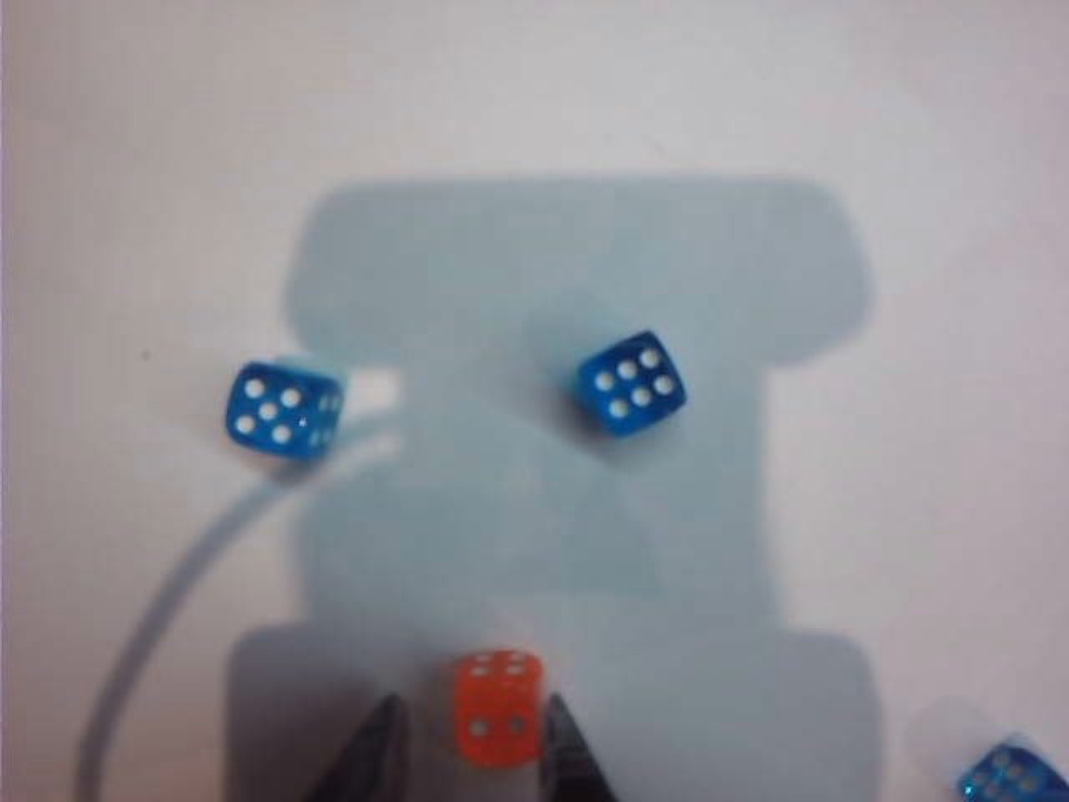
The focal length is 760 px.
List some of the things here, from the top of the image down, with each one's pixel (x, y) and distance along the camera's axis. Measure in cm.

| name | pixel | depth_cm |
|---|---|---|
| blue die | [632, 385] | 10.0 |
| blue die | [288, 411] | 10.1 |

